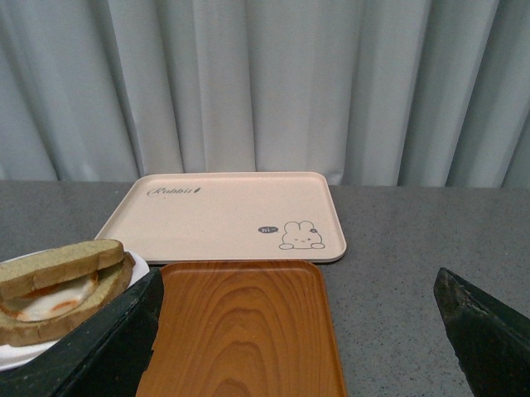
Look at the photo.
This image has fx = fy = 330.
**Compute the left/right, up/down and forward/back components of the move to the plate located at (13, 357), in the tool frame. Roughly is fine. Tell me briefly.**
Go 22 cm left, 18 cm down and 10 cm forward.

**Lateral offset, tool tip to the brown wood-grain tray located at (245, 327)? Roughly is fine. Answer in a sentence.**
Seen from the wrist camera, the brown wood-grain tray located at (245, 327) is offset from the fingertips by 3 cm left.

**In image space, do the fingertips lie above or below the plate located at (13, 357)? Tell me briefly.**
In the picture, the fingertips are above the plate located at (13, 357).

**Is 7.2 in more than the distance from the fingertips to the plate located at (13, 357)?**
Nope

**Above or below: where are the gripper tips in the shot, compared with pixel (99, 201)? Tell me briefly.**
The gripper tips appear below pixel (99, 201) in the shot.

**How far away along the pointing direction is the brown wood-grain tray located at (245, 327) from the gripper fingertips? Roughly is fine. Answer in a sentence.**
Along the gripper's pointing direction, the brown wood-grain tray located at (245, 327) lies ahead of the fingertips by 17 cm.

